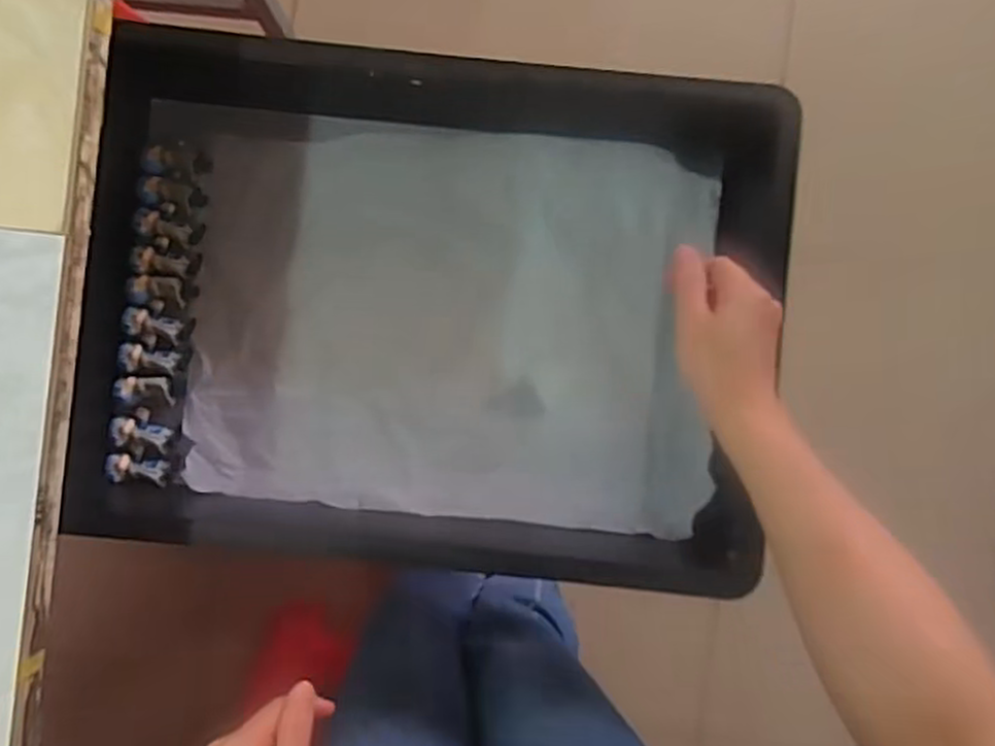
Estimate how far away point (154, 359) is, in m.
0.688
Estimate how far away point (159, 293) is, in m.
0.693
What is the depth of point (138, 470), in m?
0.680
